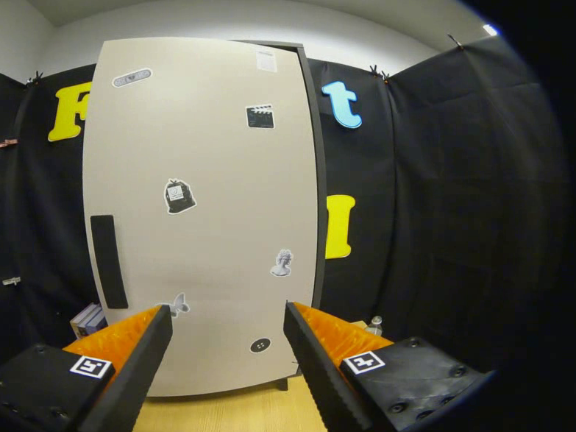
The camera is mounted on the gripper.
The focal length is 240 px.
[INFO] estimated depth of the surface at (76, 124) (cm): 56.8
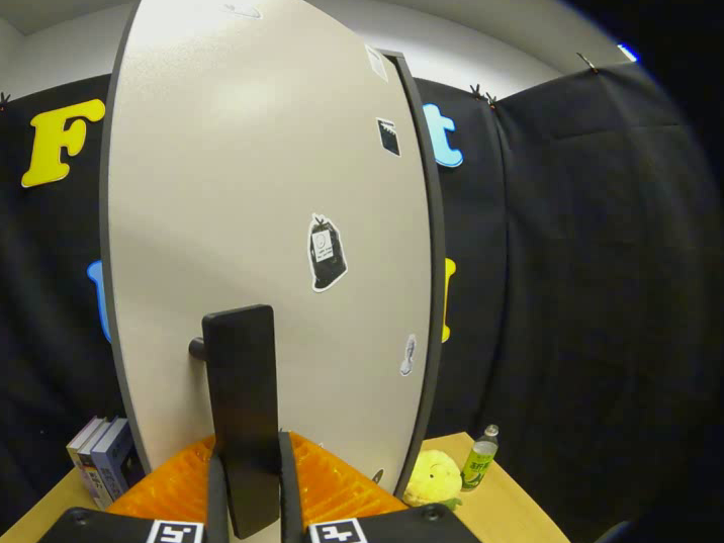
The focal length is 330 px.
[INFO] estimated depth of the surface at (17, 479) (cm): 37.7
